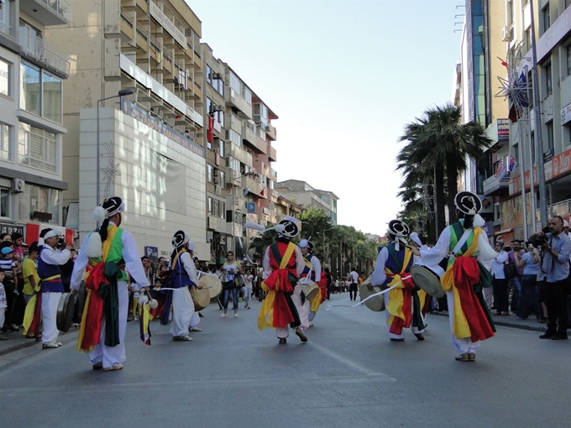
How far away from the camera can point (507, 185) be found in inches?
1807

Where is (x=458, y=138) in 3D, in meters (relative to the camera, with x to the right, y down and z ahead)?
(8.95, -3.88, 38.31)

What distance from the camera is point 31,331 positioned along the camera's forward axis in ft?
47.4

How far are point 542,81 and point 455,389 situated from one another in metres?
32.1

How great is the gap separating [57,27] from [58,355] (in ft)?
125

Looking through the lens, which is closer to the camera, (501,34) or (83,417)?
(83,417)

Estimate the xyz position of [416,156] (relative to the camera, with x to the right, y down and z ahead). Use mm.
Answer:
(6903, -3041, 39250)

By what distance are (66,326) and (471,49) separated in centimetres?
5912

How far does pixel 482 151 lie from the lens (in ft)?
129

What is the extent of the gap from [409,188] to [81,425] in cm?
4842

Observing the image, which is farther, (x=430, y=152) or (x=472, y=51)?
(x=472, y=51)

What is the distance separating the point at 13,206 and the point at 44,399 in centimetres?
2613

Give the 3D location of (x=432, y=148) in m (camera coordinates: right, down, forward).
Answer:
(7.67, -3.45, 38.88)

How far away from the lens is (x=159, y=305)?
14.7 metres

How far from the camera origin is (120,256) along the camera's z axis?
30.5 feet

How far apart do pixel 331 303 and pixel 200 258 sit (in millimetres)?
18957

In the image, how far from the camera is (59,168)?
35.9 metres

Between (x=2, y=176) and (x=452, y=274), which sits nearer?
(x=452, y=274)

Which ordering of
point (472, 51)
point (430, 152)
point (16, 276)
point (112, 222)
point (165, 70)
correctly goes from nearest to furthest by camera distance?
1. point (112, 222)
2. point (16, 276)
3. point (430, 152)
4. point (165, 70)
5. point (472, 51)

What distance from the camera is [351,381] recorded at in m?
7.73

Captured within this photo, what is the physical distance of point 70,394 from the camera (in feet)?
24.3

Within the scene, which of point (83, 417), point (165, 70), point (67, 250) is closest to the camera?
point (83, 417)

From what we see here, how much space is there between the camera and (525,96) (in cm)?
3225
